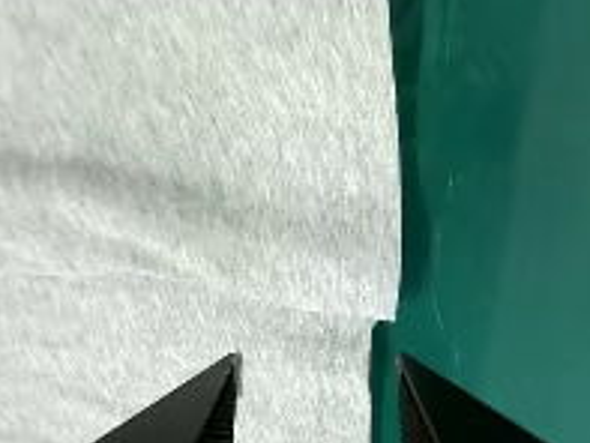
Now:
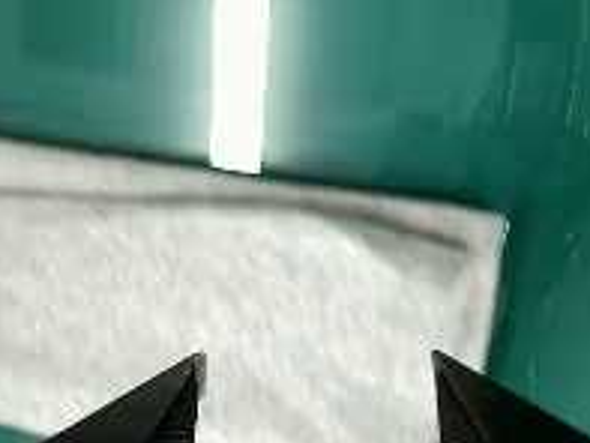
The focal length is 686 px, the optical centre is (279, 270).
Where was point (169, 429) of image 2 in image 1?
on the gripper
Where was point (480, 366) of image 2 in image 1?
[399, 249]
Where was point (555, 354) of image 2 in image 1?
[465, 226]
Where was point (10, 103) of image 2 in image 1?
out of view
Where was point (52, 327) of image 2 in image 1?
out of view
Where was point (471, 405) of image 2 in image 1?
on the gripper
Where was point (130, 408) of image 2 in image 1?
on the gripper
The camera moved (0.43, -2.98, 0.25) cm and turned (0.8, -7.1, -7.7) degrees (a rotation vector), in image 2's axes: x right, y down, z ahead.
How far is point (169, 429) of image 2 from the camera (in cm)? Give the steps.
Match in image 1: it moves with the camera, so can't triangulate
Depth by eye ≈ 14.0 cm
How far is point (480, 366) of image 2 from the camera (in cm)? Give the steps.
Match in image 1: (399, 249)
Lens distortion: small
Without the rotation = (399, 249) rotated by (-0.8, 7.1, 7.7) degrees = (490, 281)
Shift in y = 281 − 366 = -85 px
Pixels from centre = 281 − 270 = 11 px
Depth = (focal length × move down − pixels from centre × move ahead) / shift = (686 × (-2.98) − 11 × 0.25) / (-85) = (-2044.28 − 2.75) / (-85) = -2047.03 / (-85) = 24.1 cm
